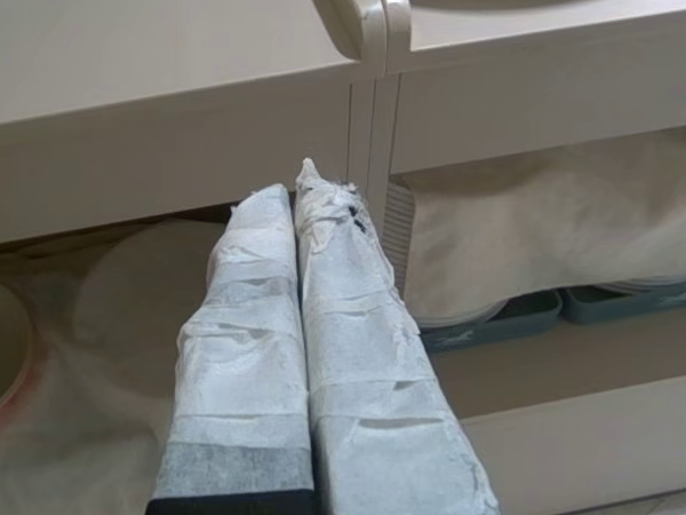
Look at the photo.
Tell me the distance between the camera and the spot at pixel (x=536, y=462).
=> In this image, the depth of the spot at pixel (x=536, y=462) is roughly 94.5 cm.
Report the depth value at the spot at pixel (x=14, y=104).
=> Seen from the camera, the spot at pixel (x=14, y=104) lies at a depth of 38.3 cm.
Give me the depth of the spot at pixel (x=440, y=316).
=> Measured from the camera, the spot at pixel (x=440, y=316) is 82.3 cm away.
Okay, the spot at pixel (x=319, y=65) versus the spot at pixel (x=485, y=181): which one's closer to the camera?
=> Weighing the spot at pixel (x=319, y=65) against the spot at pixel (x=485, y=181) for camera distance, the nearer is the spot at pixel (x=319, y=65).
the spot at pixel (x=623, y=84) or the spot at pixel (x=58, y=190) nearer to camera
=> Between the spot at pixel (x=623, y=84) and the spot at pixel (x=58, y=190), the one closer to the camera is the spot at pixel (x=58, y=190).
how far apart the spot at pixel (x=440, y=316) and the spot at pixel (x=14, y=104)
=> Measured in 3D, the distance from the spot at pixel (x=440, y=316) to the spot at pixel (x=14, y=104) is 54.3 cm.
